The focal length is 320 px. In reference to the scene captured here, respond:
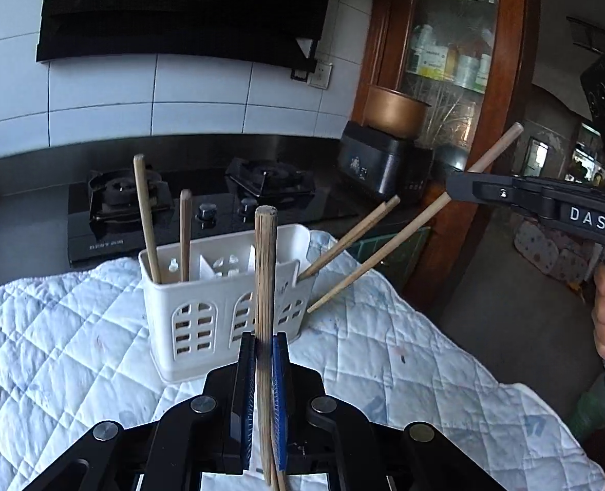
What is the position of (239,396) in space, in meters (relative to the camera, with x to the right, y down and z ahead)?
(-0.016, 0.041, 0.078)

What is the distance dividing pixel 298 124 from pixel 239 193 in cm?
49.5

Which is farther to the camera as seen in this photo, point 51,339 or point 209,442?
point 51,339

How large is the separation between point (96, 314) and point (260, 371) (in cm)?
35.7

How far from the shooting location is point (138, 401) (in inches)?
10.71

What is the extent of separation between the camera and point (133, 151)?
83.9 centimetres

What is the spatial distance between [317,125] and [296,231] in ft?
3.268

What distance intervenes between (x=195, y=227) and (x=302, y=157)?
70.5 cm

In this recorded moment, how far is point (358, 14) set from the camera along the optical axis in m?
1.063

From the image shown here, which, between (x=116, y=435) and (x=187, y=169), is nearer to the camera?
(x=116, y=435)

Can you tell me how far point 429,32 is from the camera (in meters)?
1.000

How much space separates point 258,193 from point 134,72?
1.744ft

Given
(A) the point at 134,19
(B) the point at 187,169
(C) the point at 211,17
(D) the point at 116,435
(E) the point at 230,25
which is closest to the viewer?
(D) the point at 116,435

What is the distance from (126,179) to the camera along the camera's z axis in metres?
0.715

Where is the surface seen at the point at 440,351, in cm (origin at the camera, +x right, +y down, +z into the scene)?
(22.2, 16.3, 44.9)

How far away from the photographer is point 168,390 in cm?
29.7

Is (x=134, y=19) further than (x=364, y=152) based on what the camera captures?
No

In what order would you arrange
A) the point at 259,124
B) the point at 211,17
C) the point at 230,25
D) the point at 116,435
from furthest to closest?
1. the point at 259,124
2. the point at 230,25
3. the point at 211,17
4. the point at 116,435

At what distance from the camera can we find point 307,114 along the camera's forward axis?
46.95 inches

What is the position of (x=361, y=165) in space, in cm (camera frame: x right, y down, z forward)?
(19.9, -26.2, 101.5)

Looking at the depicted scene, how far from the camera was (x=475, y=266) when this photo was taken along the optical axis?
8.898ft

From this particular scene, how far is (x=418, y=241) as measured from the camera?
1.090 meters

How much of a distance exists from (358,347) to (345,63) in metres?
1.173
